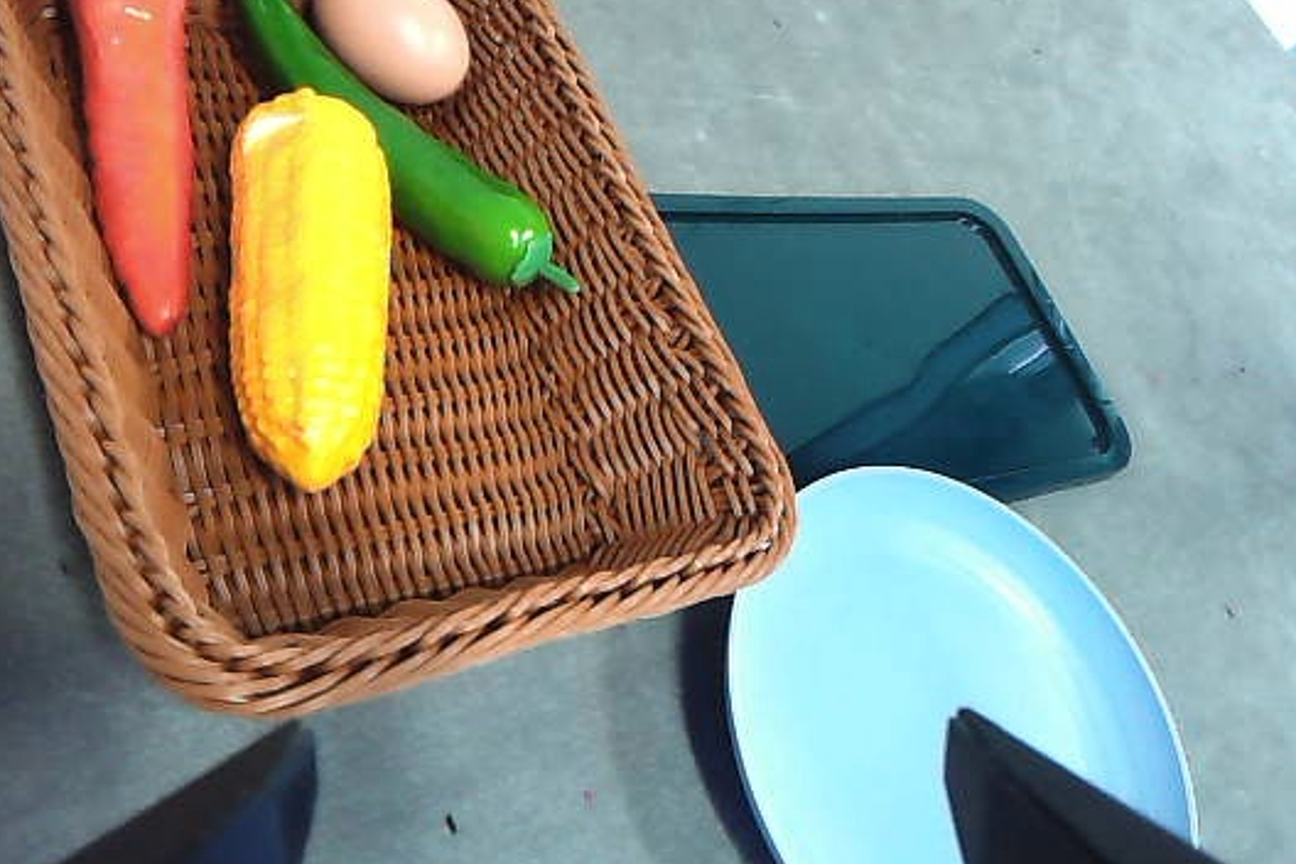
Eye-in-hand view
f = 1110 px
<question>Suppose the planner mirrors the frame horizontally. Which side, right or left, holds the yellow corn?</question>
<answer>right</answer>
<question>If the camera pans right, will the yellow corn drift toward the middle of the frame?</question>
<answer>no</answer>
